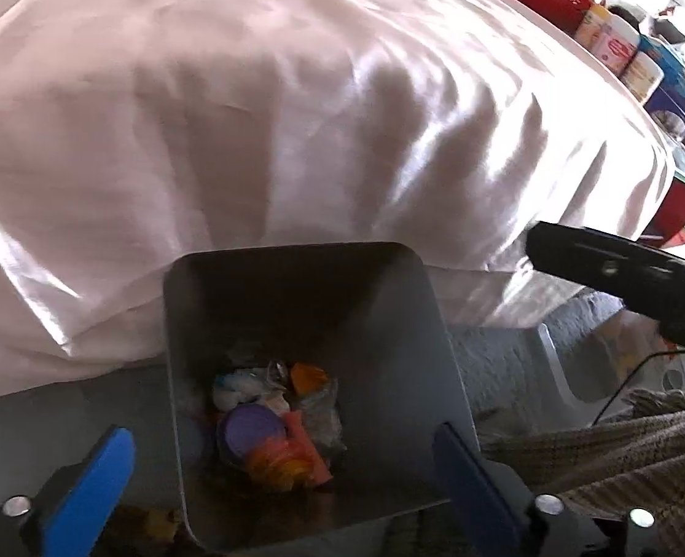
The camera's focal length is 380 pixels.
Depth of the grey bin at (408, 319) from the viewer (inches)? Round it. Answer in JSON. -> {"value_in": 12}
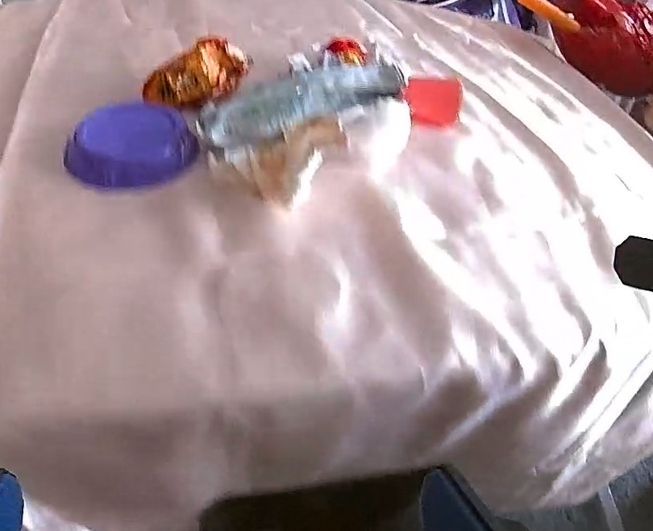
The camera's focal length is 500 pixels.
Depth of the orange foil wrapper at (197, 71) from the viewer (inches)? Round it. Answer in JSON. -> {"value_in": 11}
